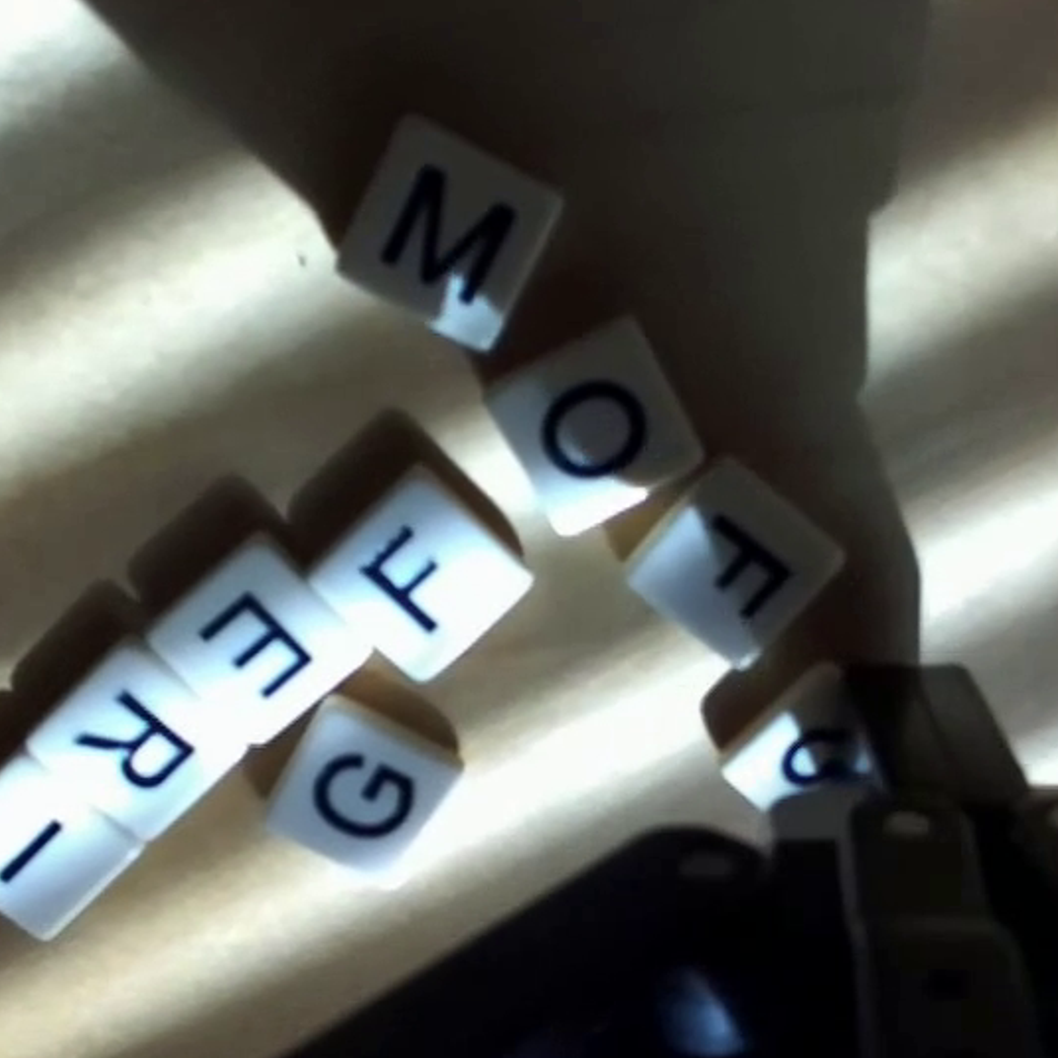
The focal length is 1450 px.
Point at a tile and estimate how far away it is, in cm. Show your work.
Location: (589, 413)
Opposite edges: (556, 352), (636, 502)
Apparent span = √((636 - 556)² + (502 - 352)²) = 170 px
Actual span ≈ 1.9 cm
Distance = focal length × actual span / apparent span = 1450 × 1.9 / 170 = 16.2 cm
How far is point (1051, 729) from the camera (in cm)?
17.7
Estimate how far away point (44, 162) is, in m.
0.149
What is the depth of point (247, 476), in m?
0.161
